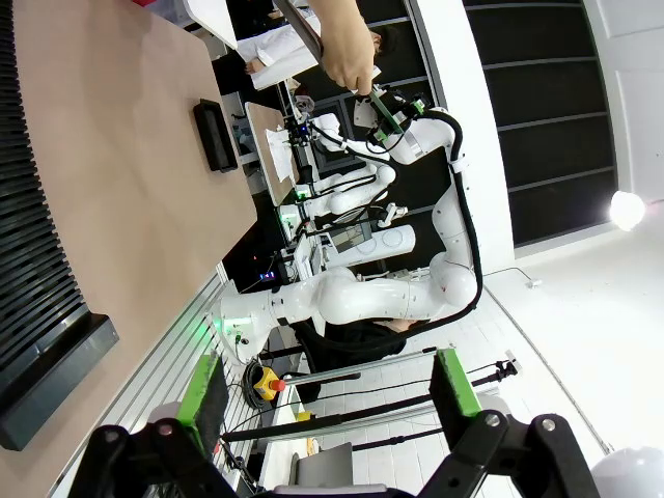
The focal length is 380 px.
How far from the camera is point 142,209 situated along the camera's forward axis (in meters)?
0.52

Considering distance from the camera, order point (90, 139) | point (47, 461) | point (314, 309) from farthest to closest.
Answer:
point (314, 309) → point (90, 139) → point (47, 461)

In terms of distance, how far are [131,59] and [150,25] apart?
0.16 m

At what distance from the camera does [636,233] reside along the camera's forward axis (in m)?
4.38

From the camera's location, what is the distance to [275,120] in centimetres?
239.3

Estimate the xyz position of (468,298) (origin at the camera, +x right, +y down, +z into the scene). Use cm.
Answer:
(35.5, 11.3, 92.8)

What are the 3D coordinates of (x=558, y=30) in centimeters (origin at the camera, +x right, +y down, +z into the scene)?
(312.8, -308.3, 383.9)

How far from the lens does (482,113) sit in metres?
4.20

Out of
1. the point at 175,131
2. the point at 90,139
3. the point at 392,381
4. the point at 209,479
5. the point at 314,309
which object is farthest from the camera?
the point at 392,381

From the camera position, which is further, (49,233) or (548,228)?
(548,228)

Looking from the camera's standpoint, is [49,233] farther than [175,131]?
No

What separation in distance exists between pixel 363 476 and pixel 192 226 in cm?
266.9

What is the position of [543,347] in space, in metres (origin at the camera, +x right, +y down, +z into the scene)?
(2.051, 0.895, 3.176)

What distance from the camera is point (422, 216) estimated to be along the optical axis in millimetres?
4993

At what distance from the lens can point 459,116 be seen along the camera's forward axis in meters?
4.22

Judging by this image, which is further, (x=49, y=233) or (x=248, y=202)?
(x=248, y=202)

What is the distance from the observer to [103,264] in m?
0.41

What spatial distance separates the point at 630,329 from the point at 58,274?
165.23 inches

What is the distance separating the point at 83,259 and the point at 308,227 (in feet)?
7.17

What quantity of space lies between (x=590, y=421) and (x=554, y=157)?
3.69 m

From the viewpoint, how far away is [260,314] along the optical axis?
103.3cm

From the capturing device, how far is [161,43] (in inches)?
26.46

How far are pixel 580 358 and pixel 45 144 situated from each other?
378.1 cm
